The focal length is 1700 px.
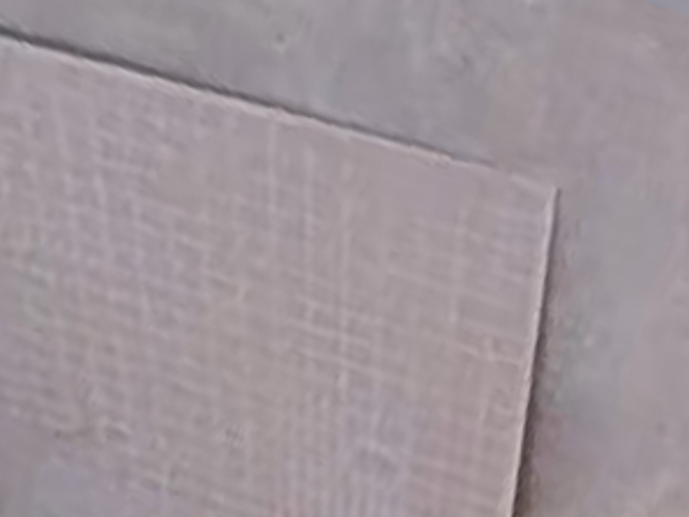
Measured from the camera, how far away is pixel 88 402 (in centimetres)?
126.4

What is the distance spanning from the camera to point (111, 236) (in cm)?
113.0

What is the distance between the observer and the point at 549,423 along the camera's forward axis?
1136mm

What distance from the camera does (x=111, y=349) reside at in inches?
47.72

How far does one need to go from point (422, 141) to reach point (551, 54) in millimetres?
117

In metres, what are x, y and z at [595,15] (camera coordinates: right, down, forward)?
(0.124, -0.120, 0.842)

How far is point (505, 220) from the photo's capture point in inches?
38.74

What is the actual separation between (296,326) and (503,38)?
31.2 cm

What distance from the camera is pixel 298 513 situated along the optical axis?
126.3cm

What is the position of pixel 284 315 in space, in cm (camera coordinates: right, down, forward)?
(-3.9, 3.7, 111.8)

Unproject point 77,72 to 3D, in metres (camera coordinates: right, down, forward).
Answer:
(-0.164, -0.114, 1.043)

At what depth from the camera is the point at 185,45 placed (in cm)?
99.1

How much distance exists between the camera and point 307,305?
1.105 metres

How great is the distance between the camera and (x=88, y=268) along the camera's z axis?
1.162m
